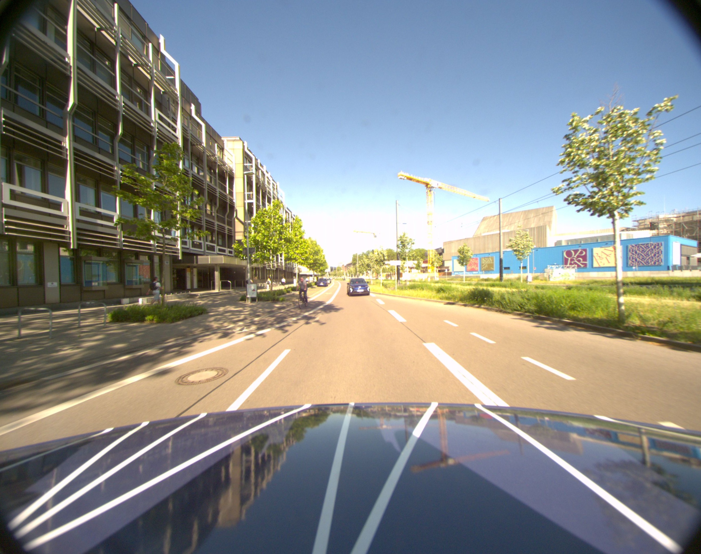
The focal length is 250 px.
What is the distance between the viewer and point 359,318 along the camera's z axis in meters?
10.2

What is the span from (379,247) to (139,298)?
88.6ft

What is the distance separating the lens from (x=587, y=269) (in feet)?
186

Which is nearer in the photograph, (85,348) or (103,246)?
(85,348)

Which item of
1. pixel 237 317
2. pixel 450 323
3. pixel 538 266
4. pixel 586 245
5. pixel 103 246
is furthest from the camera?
pixel 538 266

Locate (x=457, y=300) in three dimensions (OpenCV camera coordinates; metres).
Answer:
(5.70, 1.13, 13.30)

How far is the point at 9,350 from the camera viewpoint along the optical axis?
623 cm

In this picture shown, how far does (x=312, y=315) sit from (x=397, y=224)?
18898 millimetres

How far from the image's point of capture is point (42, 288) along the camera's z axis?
11772 mm

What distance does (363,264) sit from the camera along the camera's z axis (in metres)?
56.2

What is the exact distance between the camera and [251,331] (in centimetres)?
856

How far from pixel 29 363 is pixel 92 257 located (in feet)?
47.5

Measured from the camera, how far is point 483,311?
10.6 metres

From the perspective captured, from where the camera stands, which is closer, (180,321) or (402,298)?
(180,321)

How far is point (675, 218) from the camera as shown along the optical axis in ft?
251

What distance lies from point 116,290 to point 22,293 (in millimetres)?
4328

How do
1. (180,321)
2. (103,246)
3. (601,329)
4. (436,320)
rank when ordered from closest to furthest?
(601,329) < (436,320) < (180,321) < (103,246)

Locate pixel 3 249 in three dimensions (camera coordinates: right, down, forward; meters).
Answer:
(-15.18, -1.32, 10.71)

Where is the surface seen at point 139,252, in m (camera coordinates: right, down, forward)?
(-13.69, -1.76, 15.87)

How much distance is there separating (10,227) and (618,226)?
22.2 m

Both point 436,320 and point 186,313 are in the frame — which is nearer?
point 436,320

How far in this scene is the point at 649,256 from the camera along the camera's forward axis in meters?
48.3

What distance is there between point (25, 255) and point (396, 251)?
23760 mm
